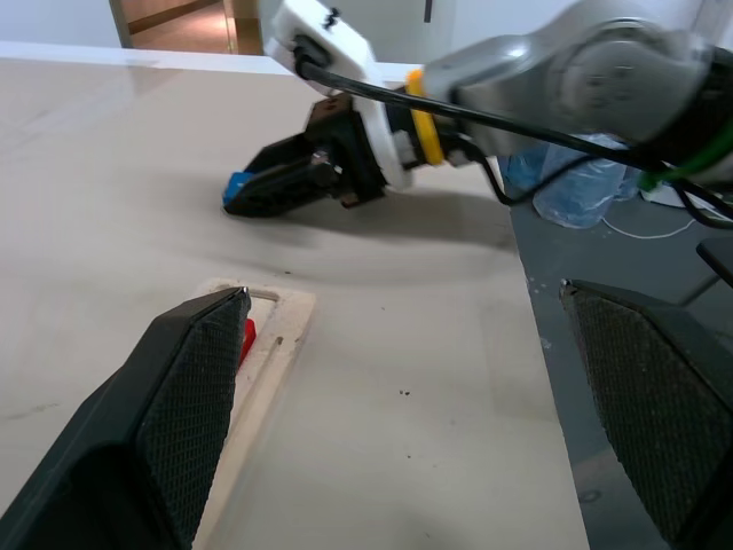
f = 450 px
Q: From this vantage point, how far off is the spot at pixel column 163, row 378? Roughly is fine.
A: 64 mm
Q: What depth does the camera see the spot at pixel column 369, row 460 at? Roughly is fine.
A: 163 mm
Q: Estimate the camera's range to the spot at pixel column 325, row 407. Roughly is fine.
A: 180 mm
